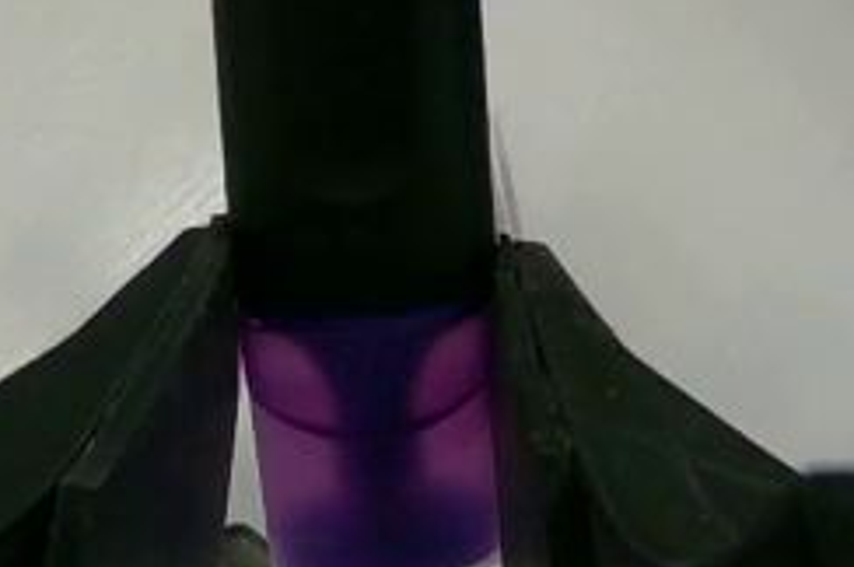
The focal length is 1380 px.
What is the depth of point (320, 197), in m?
0.13
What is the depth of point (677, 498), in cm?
7.7
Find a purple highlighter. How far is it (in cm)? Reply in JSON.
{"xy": [348, 22], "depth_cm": 12.9}
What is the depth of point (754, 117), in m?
0.58
